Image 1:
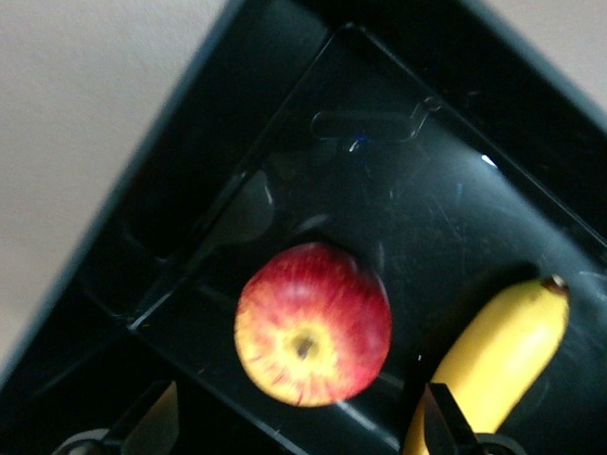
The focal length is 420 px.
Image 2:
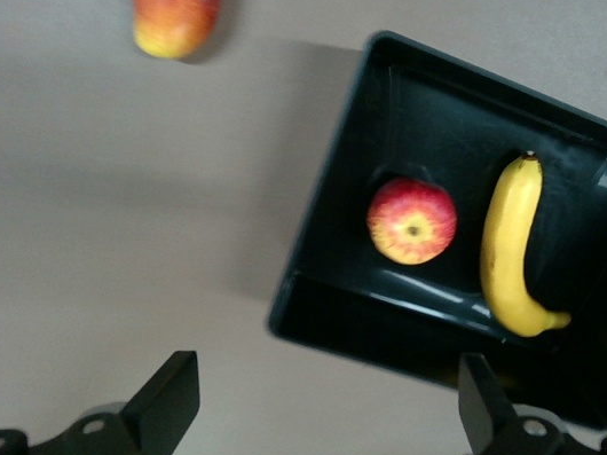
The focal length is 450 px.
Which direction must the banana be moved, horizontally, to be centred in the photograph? left
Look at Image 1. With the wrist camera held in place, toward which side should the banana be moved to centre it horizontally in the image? left
